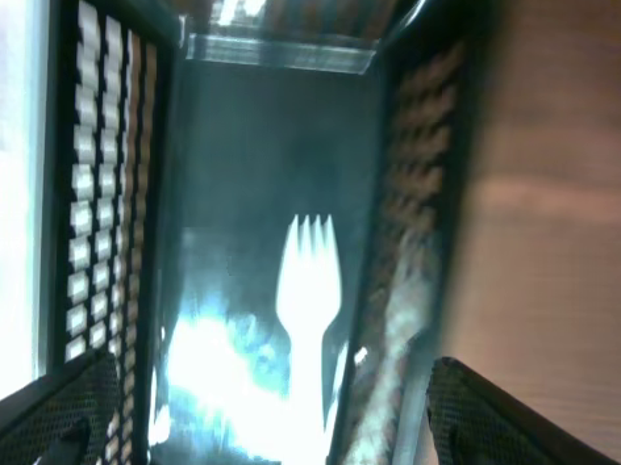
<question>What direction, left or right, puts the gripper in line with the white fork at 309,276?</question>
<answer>Right</answer>
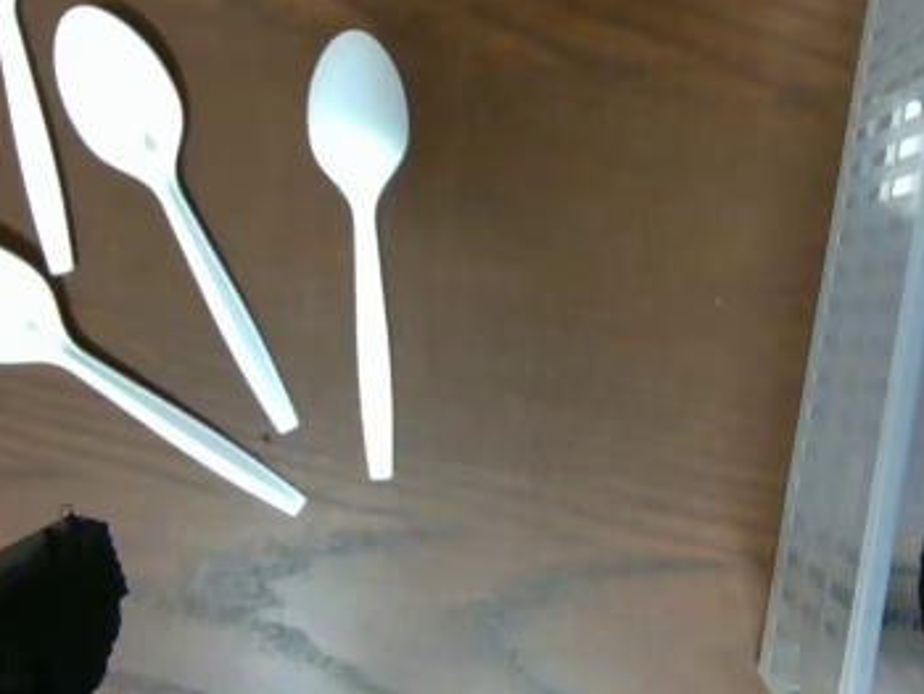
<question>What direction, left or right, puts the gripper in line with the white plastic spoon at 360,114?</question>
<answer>Left</answer>
